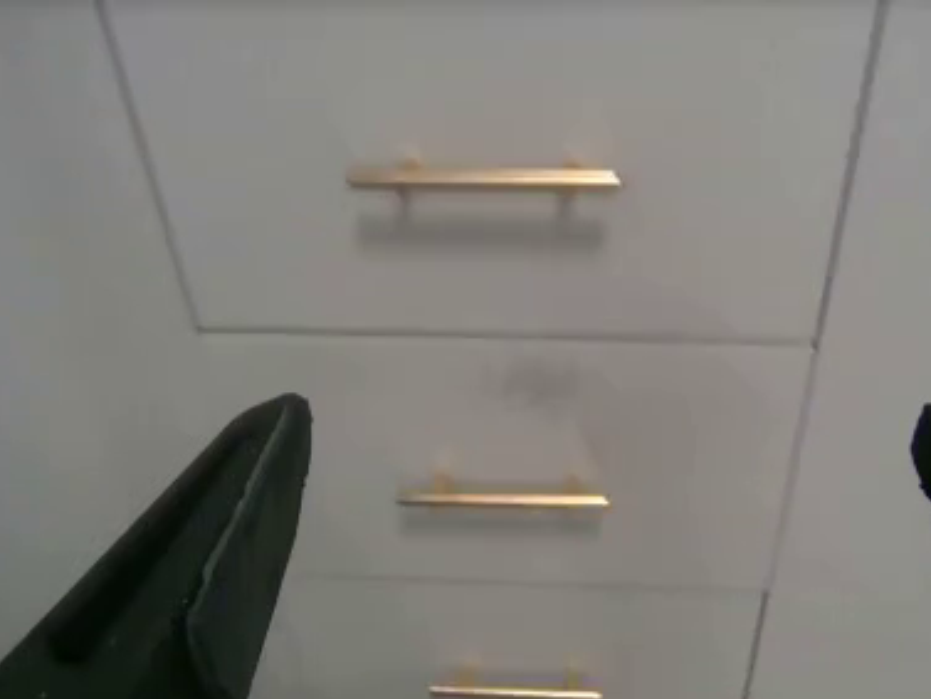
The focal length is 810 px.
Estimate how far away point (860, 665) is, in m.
0.662
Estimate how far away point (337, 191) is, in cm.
43.2
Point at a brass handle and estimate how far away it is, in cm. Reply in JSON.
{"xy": [406, 176], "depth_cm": 41.9}
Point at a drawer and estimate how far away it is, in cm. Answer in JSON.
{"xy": [680, 95], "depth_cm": 39.1}
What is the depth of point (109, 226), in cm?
44.9
